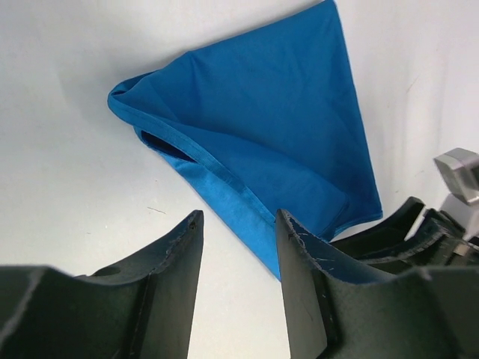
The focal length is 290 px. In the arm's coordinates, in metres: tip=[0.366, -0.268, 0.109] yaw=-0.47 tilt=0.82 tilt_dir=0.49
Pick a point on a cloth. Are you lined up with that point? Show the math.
Cloth: pixel (253, 116)
Going straight down, the gripper lands at: (171, 175)
Offset right in the picture: about 0.074 m
Offset up in the picture: about 0.043 m
Picture right, in the arm's axes = (cos(yaw), sin(yaw)) = (cos(-0.47), sin(-0.47)) = (0.892, -0.453)
Picture up, in the arm's axes = (-sin(yaw), cos(yaw)) = (0.453, 0.892)
Move = offset right * picture right + offset up * picture up = 0.074 * (0.892, -0.453) + 0.043 * (0.453, 0.892) = (0.085, 0.005) m
Target = tip + move = (0.366, -0.268) + (0.085, 0.005) = (0.451, -0.263) m
Distance to move = sqrt(0.085^2 + 0.005^2) = 0.085 m
Lined up (within 0.02 m)? 0.085 >= 0.02, so no
